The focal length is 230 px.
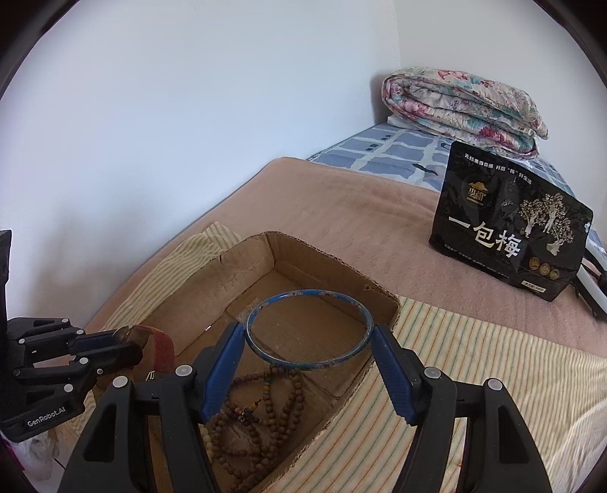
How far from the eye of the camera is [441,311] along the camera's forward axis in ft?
0.728

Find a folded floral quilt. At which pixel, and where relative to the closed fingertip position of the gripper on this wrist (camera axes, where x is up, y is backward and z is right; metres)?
(463,106), offset (0.660, -0.478, 0.630)

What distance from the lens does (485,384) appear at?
6.0 cm

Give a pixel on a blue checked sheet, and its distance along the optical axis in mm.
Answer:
(391, 152), 609 mm

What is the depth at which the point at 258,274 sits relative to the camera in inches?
10.75

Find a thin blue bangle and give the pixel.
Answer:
(309, 330)

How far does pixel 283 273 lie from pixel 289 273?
10mm

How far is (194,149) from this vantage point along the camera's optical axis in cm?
36.1

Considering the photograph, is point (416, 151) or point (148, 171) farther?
point (416, 151)

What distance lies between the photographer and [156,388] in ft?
0.218

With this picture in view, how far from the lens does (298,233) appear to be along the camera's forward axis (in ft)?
1.137

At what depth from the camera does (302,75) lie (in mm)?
474

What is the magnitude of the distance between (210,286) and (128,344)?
0.114m

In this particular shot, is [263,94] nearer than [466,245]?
No

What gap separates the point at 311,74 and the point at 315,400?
0.719 m

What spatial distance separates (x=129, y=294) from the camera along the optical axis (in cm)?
29.4

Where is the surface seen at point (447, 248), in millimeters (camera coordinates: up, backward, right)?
(21, -280, 198)

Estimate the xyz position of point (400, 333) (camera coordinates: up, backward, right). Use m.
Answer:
(-0.071, -0.216, 0.097)

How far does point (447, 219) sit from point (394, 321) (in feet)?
0.590

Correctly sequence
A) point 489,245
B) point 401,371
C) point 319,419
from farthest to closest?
point 489,245
point 319,419
point 401,371

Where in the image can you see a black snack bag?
(512,228)
